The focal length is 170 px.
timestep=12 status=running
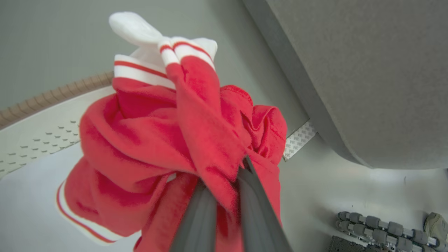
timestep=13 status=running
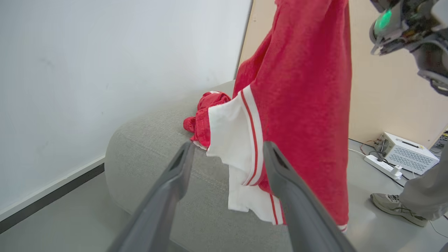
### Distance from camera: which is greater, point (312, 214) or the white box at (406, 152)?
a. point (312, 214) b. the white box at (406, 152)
b

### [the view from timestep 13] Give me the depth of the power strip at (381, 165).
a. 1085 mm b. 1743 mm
a

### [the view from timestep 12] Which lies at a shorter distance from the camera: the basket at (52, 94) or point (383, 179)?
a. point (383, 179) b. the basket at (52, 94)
b

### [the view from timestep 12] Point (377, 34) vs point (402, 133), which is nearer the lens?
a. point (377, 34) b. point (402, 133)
a

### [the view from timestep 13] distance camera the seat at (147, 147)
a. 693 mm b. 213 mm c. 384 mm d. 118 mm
c

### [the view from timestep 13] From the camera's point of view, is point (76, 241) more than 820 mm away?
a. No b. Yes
a

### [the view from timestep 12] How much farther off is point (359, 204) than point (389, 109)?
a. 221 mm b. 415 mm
a

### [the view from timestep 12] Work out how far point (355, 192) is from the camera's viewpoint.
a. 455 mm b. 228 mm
a

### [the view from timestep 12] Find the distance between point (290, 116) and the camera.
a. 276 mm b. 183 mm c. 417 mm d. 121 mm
c

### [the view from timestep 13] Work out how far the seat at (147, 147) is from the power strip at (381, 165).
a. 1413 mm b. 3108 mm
a

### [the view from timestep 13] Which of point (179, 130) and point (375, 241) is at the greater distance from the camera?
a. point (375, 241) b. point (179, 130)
a

